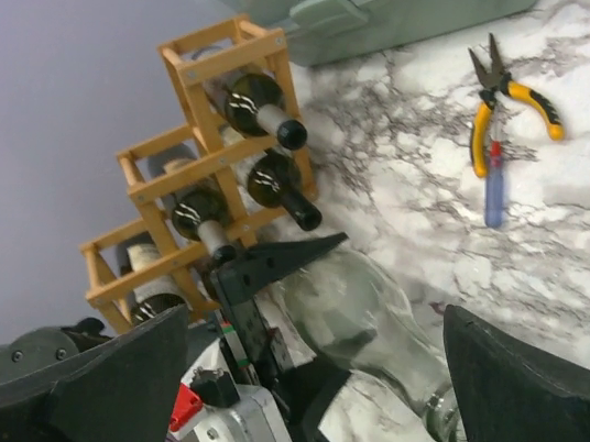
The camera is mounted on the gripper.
Tell me how much farther the gripper must advance to line up with the black cap located at <291, 136>.
approximately 281 mm
Does the black cap located at <291, 136> lie on the left-hand or right-hand side of the gripper?
left
How far does the wine bottle located at <274, 184> sit to either side of the jaws?
65 mm to the left
Along the gripper's pointing direction, would the wine bottle located at <274, 184> lie beyond a 200 mm advance?
yes
